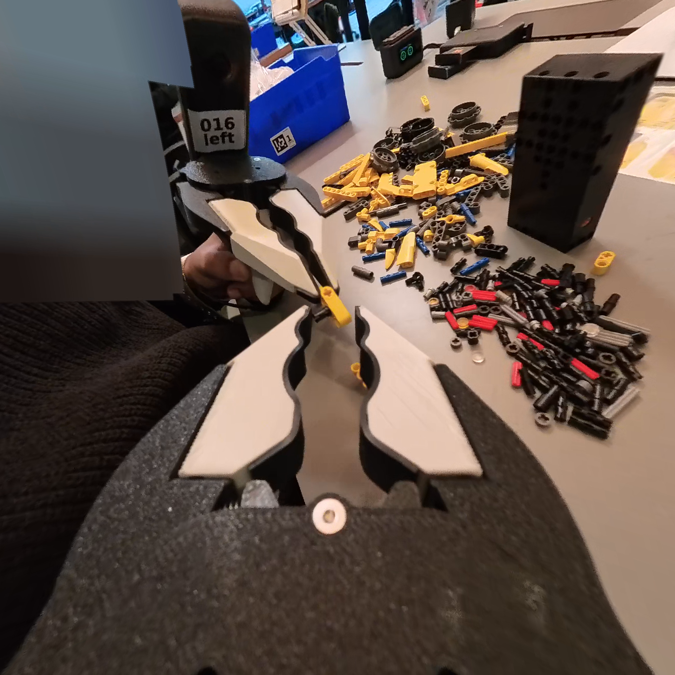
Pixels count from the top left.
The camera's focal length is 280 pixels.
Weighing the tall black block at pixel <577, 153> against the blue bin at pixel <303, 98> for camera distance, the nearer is the tall black block.
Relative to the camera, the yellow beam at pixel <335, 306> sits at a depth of 15.2 centimeters.
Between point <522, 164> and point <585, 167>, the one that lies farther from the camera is point <522, 164>.
